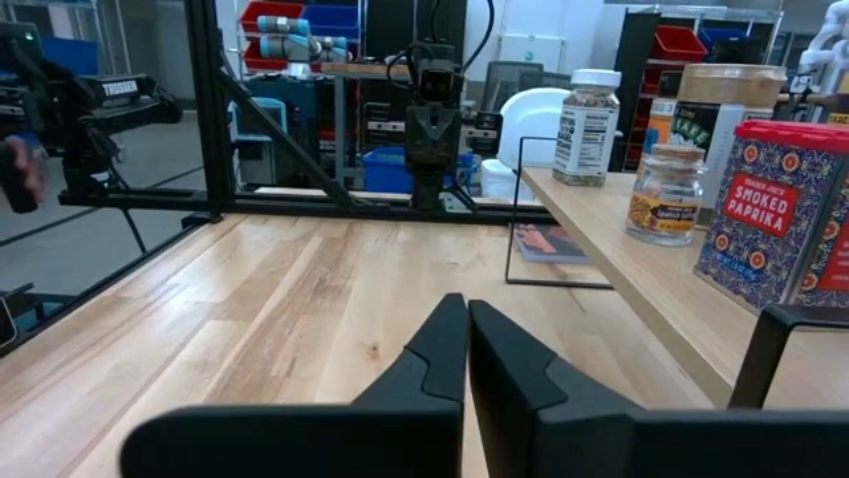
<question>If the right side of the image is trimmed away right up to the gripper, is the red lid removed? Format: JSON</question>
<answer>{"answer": "yes"}</answer>
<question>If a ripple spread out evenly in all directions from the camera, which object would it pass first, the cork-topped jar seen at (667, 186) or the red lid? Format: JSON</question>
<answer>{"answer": "the red lid"}</answer>
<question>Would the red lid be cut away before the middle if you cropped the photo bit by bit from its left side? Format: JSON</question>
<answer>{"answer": "no"}</answer>
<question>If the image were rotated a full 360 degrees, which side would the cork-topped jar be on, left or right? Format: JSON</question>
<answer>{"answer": "right"}</answer>
